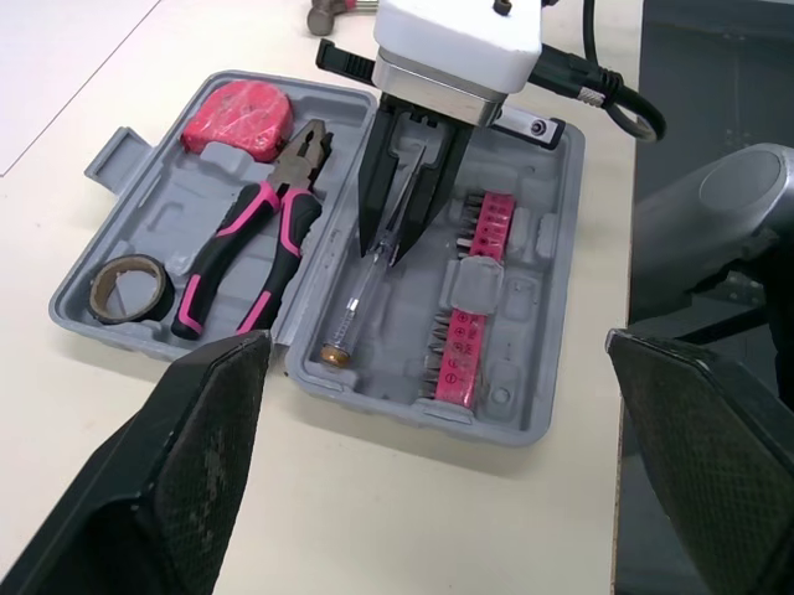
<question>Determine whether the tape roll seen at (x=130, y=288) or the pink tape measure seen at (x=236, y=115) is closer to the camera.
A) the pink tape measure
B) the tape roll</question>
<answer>B</answer>
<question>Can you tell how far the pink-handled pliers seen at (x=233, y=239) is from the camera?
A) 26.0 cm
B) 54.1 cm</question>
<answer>A</answer>
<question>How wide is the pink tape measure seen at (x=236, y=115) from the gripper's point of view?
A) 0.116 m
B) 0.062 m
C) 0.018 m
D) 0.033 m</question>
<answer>B</answer>
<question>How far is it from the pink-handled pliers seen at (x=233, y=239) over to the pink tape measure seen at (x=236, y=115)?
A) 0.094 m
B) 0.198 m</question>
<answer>A</answer>
